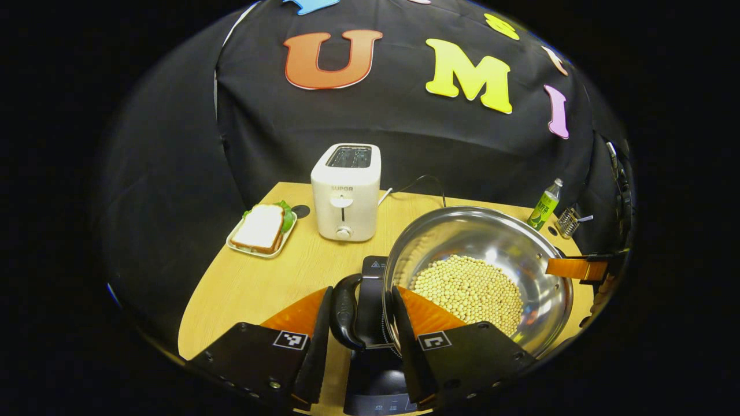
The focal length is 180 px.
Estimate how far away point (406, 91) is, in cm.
44.3
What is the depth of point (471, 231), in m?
0.242
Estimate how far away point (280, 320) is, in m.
0.081
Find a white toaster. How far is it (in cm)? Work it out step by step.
Pixel: (345, 174)
Edge pixels: (313, 189), (378, 194)
Size in pixels = √((378 - 313)² + (194 - 189)²) = 65 px
Actual size ≈ 11.0 cm
Distance = focal length · actual size / size in pixels = 180 · 11.0 / 65 = 30.5 cm
